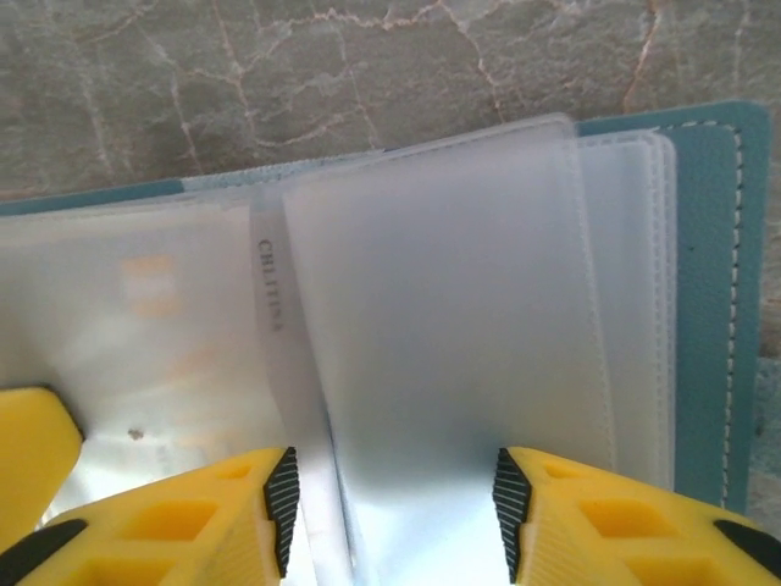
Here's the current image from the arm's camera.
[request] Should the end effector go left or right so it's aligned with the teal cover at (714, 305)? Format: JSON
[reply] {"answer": "right"}
